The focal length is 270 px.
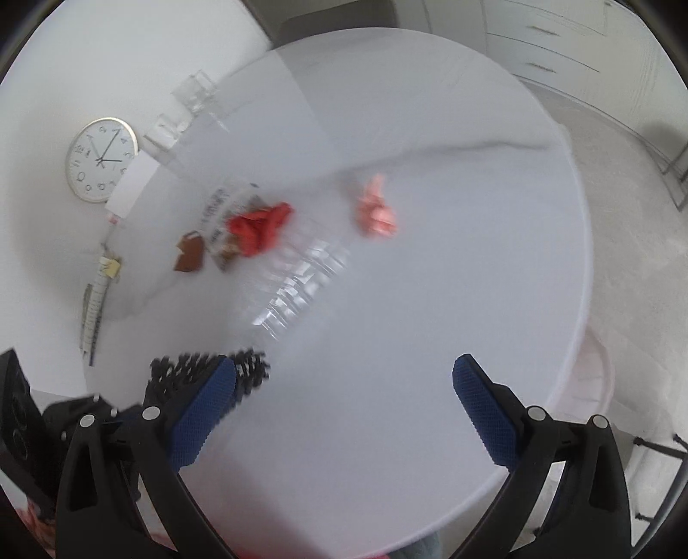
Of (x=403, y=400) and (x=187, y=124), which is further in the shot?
(x=187, y=124)

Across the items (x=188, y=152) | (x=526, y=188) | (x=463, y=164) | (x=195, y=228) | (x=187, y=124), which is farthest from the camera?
(x=187, y=124)

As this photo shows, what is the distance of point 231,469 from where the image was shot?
0.748ft

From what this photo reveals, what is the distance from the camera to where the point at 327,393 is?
0.223 meters

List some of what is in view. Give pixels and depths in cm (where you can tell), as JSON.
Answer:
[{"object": "clear crushed bottle", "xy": [300, 275]}, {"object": "pink crumpled wad", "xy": [379, 211], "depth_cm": 23.6}, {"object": "red scrap", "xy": [257, 226], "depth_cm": 26.5}]

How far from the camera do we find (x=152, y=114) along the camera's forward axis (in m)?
0.530

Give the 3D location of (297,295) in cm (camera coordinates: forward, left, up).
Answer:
(26.5, 4.6, -1.2)

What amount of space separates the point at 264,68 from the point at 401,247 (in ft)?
2.337

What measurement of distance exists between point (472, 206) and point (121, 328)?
24.40 inches

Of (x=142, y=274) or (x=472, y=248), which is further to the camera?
(x=142, y=274)

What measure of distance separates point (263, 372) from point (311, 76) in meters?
0.544

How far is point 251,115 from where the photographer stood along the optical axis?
438 mm

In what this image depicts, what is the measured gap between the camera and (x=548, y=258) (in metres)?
0.187

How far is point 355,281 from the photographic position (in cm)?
24.7

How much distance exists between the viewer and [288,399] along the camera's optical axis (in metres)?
0.233

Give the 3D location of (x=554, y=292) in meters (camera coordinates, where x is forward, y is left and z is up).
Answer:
(0.177, -0.184, -0.008)

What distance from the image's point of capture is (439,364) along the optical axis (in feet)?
0.651

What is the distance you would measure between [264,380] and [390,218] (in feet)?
0.658
